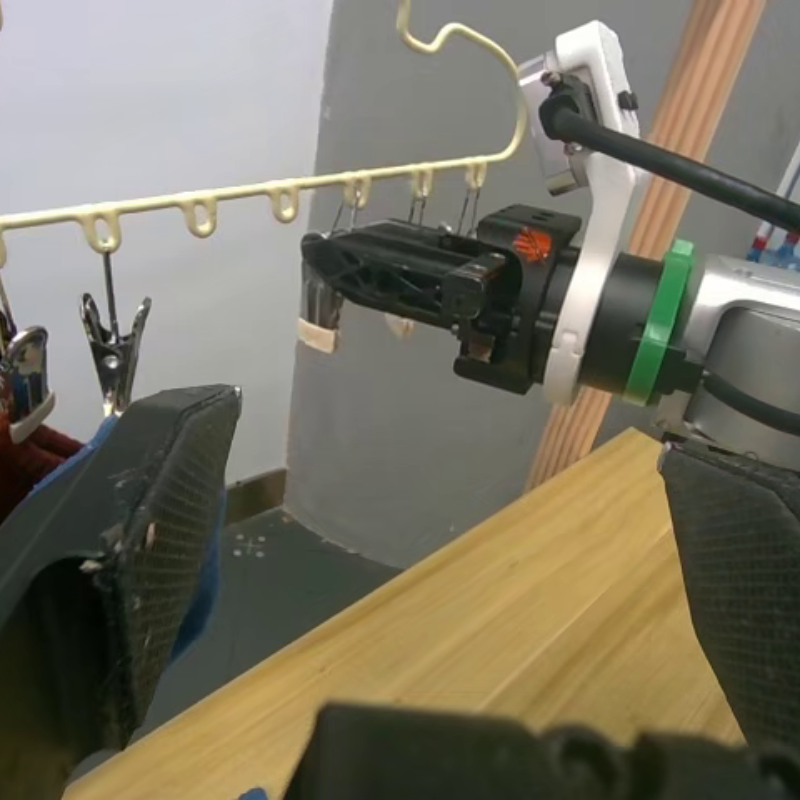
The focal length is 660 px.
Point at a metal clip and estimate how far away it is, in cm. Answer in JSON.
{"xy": [114, 382], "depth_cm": 24.6}
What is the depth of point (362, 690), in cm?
35.8
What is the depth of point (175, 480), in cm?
7.3
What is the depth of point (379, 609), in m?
0.40
